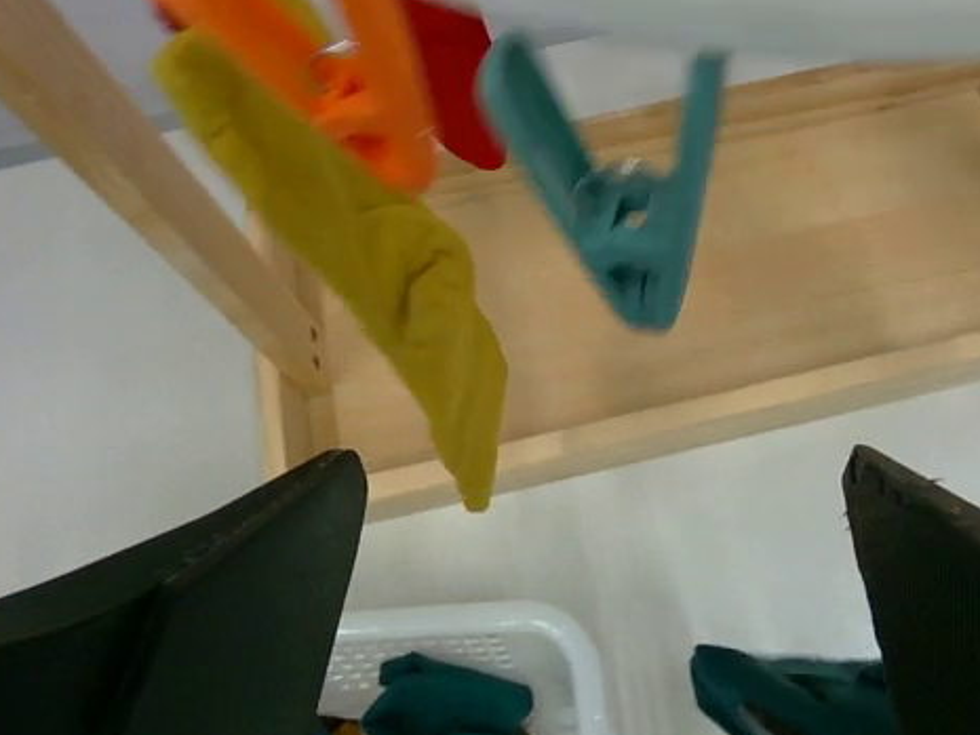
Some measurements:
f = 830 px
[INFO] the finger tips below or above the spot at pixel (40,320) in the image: below
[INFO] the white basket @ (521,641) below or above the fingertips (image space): below
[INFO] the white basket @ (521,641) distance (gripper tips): 28.9 cm
